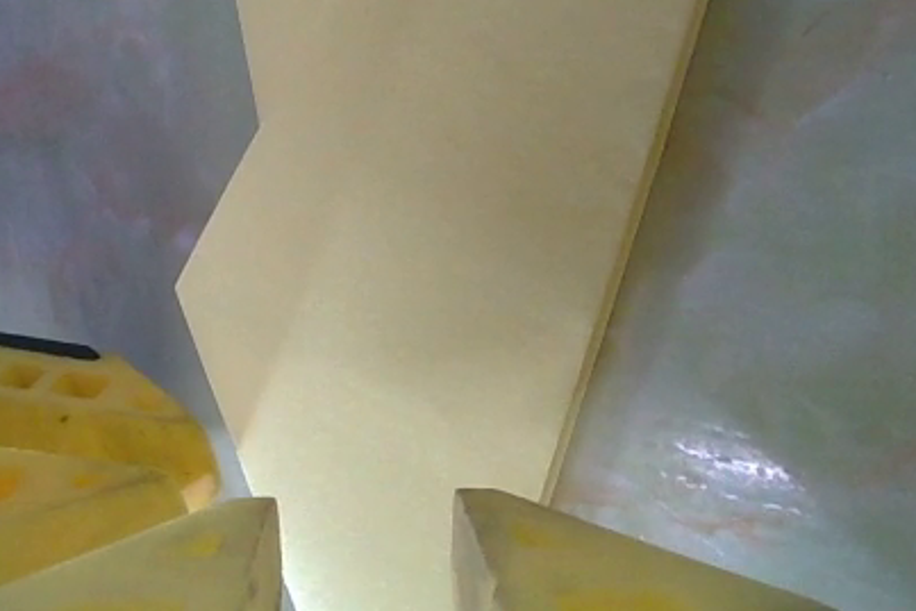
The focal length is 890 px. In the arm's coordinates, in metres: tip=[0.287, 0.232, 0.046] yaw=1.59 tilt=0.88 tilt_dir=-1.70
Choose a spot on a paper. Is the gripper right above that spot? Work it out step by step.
Paper: pixel (401, 278)
Going straight down, the gripper lands at: (559, 420)
Offset right in the picture ≈ -0.024 m
Offset up in the picture ≈ 0.013 m
Picture right, in the arm's axes = (cos(yaw), sin(yaw)) = (cos(1.59), sin(1.59)) = (-0.019, 1.000)
Picture up, in the arm's axes = (-sin(yaw), cos(yaw)) = (-1.000, -0.019)
Move = offset right × picture right + offset up × picture up = -0.024 × (-0.019, 1.000) + 0.013 × (-1.000, -0.019) = (-0.013, -0.024) m
Target = tip + move = (0.287, 0.232) + (-0.013, -0.024) = (0.274, 0.208) m
Distance to move = √((-0.013)² + (-0.024)²) = 0.027 m
Lined up (within 0.02 m)? 0.027 ≥ 0.02, so no
